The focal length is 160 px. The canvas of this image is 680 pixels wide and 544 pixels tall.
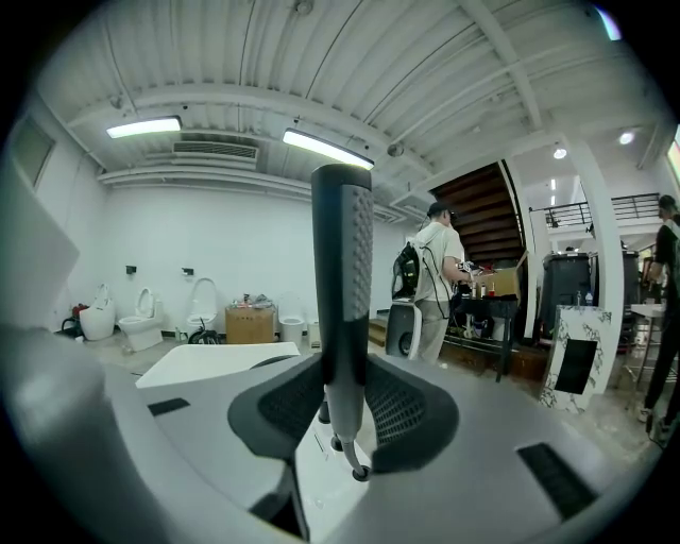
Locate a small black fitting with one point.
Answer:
[360, 472]

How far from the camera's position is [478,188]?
243.6cm

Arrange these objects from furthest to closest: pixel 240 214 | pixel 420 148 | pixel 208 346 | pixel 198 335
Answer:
pixel 240 214 > pixel 420 148 > pixel 198 335 > pixel 208 346

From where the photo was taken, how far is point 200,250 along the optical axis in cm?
246.6

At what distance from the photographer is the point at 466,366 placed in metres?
1.761

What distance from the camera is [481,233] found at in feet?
10.760

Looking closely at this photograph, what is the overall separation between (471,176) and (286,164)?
365.4 centimetres

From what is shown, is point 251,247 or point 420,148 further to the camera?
point 251,247

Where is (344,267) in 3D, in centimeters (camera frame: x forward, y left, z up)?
(8.6, -0.3, 0.2)

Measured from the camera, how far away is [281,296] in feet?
10.203

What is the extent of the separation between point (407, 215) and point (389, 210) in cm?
76.7

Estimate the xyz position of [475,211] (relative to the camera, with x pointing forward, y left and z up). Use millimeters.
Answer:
(2938, -3153, 1372)

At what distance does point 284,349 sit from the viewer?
1048 millimetres

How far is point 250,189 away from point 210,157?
99.3 cm

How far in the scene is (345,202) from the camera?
0.079 m

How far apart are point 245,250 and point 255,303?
1240 millimetres

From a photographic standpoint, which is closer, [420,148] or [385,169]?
[420,148]

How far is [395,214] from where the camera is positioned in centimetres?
399.8
